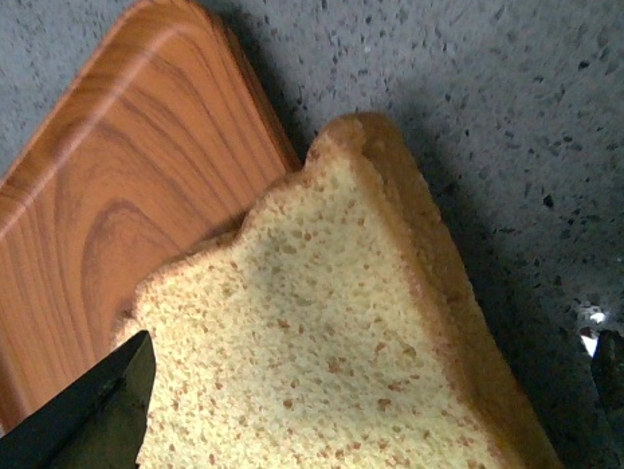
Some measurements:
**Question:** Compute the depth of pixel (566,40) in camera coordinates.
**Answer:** roughly 4.2 in

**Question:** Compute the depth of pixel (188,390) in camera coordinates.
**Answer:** roughly 6.1 in

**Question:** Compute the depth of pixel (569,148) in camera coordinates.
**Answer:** roughly 4.4 in

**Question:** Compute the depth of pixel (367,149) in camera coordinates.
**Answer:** roughly 4.0 in

